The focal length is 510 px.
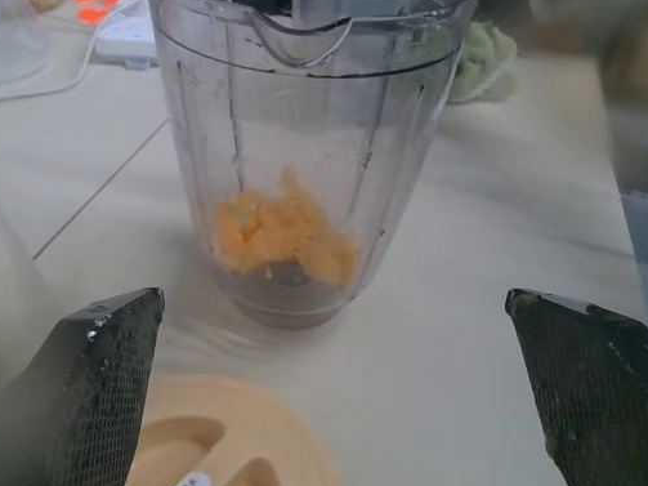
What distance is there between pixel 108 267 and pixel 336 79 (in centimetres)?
20.4

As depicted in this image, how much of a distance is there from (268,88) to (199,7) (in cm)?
3.2

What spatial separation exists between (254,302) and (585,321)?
0.195 meters

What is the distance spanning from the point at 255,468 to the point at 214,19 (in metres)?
0.164

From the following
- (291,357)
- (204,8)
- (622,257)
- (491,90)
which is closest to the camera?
(204,8)

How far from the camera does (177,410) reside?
0.211 meters

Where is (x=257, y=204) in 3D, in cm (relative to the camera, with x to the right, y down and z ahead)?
(-2.8, -1.6, 20.7)

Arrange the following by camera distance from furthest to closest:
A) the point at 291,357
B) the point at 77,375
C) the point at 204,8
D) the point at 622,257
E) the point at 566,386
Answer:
the point at 622,257 > the point at 291,357 > the point at 204,8 > the point at 566,386 > the point at 77,375

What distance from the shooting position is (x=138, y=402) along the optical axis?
0.263ft

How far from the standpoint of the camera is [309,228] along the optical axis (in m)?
0.216

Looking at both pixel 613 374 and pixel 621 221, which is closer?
pixel 613 374

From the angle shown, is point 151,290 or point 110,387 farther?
point 151,290

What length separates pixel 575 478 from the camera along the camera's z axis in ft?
0.258

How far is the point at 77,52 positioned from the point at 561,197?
47.5cm

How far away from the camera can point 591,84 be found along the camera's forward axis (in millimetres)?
565

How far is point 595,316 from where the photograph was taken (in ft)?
0.262

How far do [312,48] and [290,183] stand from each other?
5.9 centimetres

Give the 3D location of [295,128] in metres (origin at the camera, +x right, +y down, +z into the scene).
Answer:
(-0.010, -0.039, 0.173)

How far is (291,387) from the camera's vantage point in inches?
9.82

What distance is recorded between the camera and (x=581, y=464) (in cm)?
7.7

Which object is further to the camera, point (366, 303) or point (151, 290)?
point (366, 303)

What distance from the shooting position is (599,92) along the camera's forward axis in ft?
1.810

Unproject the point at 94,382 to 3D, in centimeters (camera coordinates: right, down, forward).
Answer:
(-3.0, 1.8, 6.4)
